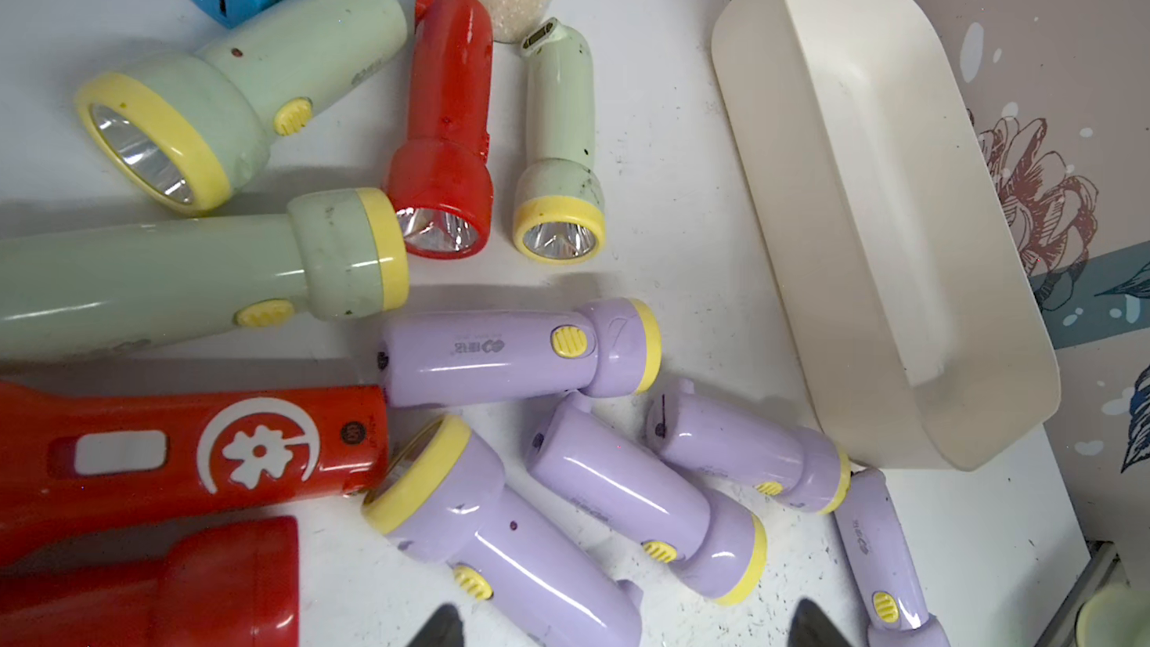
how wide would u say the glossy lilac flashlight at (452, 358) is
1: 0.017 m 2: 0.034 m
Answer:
2
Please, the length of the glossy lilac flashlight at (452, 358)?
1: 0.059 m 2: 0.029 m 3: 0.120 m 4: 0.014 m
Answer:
3
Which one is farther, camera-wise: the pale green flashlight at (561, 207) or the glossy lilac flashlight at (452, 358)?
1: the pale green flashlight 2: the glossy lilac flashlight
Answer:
1
